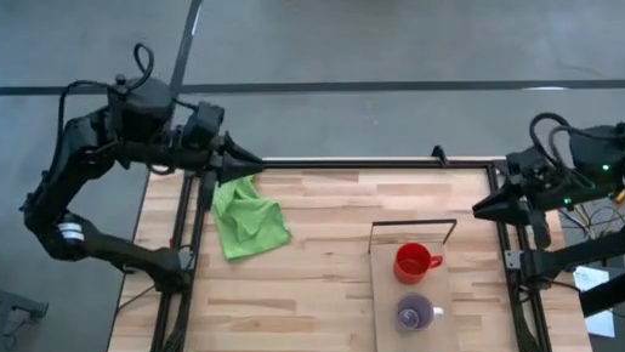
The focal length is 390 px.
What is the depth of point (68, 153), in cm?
50.8
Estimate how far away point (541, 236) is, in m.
0.538
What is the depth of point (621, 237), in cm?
75.6
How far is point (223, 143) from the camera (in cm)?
61.4
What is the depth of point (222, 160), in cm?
58.3
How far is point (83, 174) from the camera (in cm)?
54.2
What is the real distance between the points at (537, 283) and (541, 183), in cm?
45.2
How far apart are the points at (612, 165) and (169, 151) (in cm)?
60.0
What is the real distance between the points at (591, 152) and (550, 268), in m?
0.452
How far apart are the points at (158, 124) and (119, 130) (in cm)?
5.1
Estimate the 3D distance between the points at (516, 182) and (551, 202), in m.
0.063
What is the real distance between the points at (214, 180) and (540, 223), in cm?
45.6
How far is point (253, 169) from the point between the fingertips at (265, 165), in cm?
2.4
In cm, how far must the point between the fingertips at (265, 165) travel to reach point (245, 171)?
3.5
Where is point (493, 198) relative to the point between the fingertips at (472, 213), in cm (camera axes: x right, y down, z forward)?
2.9, -2.4, -1.4
